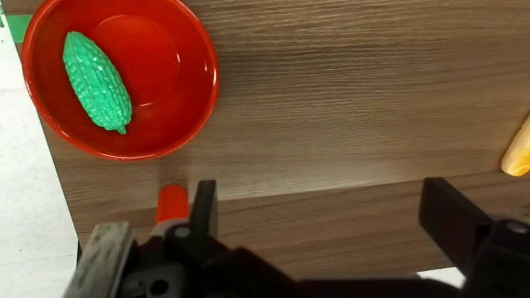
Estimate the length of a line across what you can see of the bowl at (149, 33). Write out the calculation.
Actual size ≈ 15.5 cm
Edges: (24, 75), (215, 58)
Apparent size = √((215 − 24)² + (75 − 58)²) = 192 px
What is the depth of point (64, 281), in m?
1.303
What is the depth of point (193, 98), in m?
0.354
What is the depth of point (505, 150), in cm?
47.0
